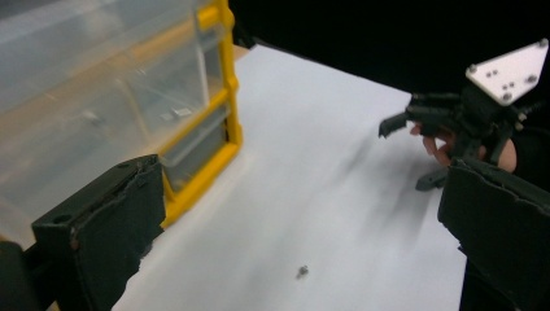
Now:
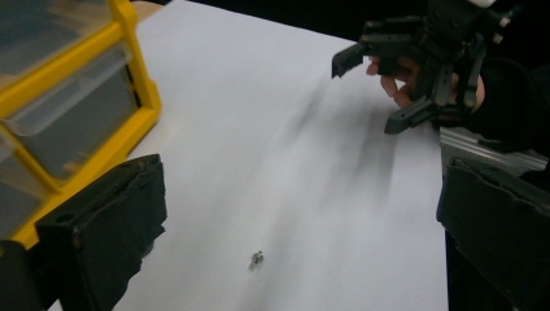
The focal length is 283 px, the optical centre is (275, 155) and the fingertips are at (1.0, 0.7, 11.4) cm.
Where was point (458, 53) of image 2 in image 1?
[486, 132]
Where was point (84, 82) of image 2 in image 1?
[202, 131]
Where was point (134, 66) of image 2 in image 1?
[230, 116]
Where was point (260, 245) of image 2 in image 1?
[306, 261]
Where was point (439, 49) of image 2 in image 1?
[470, 126]
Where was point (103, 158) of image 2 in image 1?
[200, 180]
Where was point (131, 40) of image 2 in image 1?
[232, 101]
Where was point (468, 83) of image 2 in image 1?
[491, 159]
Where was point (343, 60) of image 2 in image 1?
[388, 125]
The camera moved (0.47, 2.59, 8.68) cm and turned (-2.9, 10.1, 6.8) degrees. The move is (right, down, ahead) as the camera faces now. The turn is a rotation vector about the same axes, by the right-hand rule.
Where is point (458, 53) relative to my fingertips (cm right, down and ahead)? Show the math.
Match in image 1: (486, 132)
Lens distortion: small
Without the rotation = (486, 132) rotated by (2.9, -10.1, -6.8) degrees = (414, 101)
Parallax in y = 101 − 53 = 48 px
Pixels from centre = 101 − 155 = -54 px
Depth = (focal length × move down − pixels from centre × move ahead) ÷ parallax = (283 × 2.59 − (-54) × 8.68) ÷ 48 = (732.97 − (-468.72)) ÷ 48 = 1201.69 ÷ 48 = 25.0 cm
Right of the camera ≈ 16.4 cm
Down from the camera ≈ -9.2 cm
Offset = (right, down, depth) − fingertips = (16.4, -9.2, 25.0) − (1.0, 0.7, 11.4) = (15.4, -9.9, 13.6) cm
Is that point where the fingertips would close? no
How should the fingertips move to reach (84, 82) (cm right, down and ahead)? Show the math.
Match in image 1: (202, 131)
Lens distortion: small
Without the rotation = (202, 131) rotated by (2.9, -10.1, -6.8) degrees = (142, 127)
Parallax in x = 142 − 84 = 58 px
Pixels from centre = 142 − 275 = -133 px
Depth = (focal length × move right − pixels from centre × move ahead) ÷ parallax = (283 × 0.47 − (-133) × 8.68) ÷ 58 = (133.01 − (-1154.44)) ÷ 58 = 1287.45 ÷ 58 = 22.2 cm
Right of the camera = (x − centre x) × depth ÷ focal length = (84 − 275) × 22.2 ÷ 283 = -15.0 cm
Down from the camera = (y − centre y) × depth ÷ focal length = (82 − 155) × 22.2 ÷ 283 = -5.7 cm
Offset = (right, down, depth) − fingertips = (-15.0, -5.7, 22.2) − (1.0, 0.7, 11.4) = (-16.0, -6.4, 10.8) cm
Is that point where the fingertips would close? no
